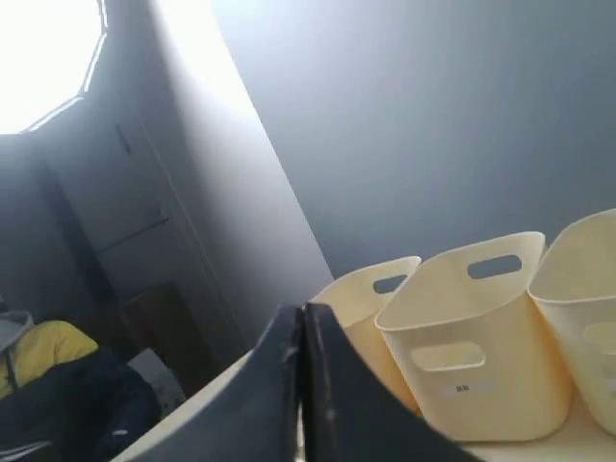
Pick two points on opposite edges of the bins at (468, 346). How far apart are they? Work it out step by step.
True span ≈ 16.2 cm
Endpoints: (395, 360), (548, 332)
Apparent span = √((548 − 395)² + (360 − 332)²) = 156 px
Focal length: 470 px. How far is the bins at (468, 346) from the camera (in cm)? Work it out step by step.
Distance = focal length × true span ÷ apparent span = 470 × 16.2 ÷ 156 = 48.8 cm
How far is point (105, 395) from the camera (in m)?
1.213
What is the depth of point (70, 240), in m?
2.615
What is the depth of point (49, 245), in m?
2.615
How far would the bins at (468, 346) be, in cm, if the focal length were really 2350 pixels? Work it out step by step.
Distance = focal length × true span ÷ apparent span = 2350 × 16.2 ÷ 156 = 244.0 cm
